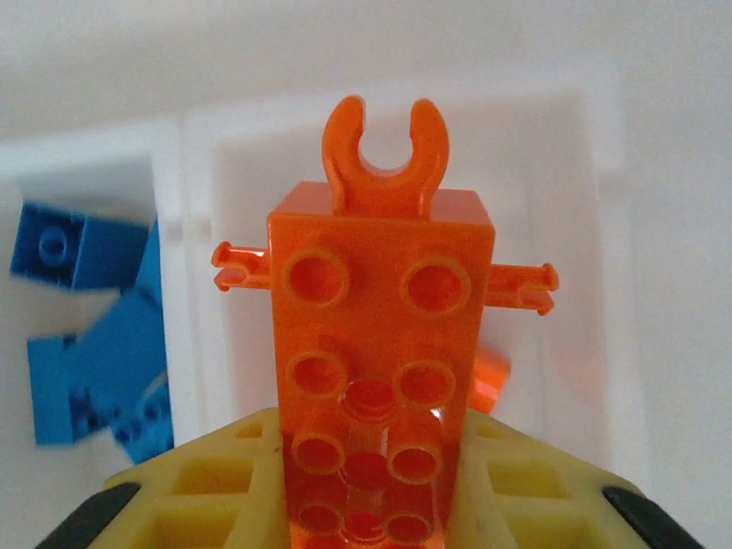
* **depth of pixel <528, 106>:** 0.117 m
* **measured depth of pixel <395, 349>:** 0.066 m
* **distance between pixel <528, 106> and pixel <168, 188>:** 0.104 m
* **depth order pixel <168, 188> vs pixel <365, 244> - farther:** pixel <168, 188>
